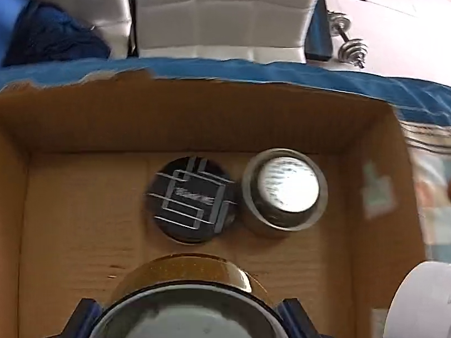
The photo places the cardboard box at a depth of 11.5 inches.
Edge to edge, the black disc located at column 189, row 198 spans 2.9 inches.
